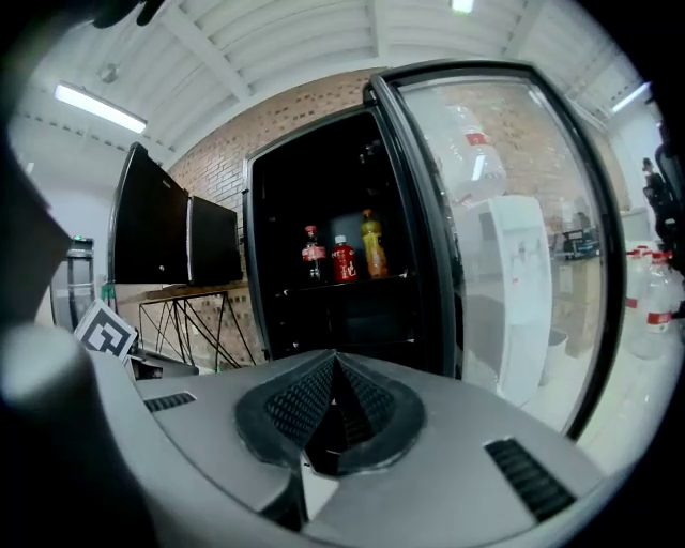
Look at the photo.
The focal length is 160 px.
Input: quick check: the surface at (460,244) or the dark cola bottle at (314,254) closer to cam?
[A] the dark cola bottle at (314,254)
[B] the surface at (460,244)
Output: [B] the surface at (460,244)
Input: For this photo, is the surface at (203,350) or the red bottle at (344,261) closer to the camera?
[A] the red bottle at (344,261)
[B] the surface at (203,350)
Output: [A] the red bottle at (344,261)
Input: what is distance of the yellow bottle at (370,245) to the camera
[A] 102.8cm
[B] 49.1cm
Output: [B] 49.1cm
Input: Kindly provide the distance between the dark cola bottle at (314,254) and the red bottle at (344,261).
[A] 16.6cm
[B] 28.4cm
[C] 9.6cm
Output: [C] 9.6cm
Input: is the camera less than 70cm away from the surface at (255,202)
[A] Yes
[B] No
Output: [A] Yes
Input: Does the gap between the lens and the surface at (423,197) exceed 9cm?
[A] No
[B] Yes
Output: [B] Yes
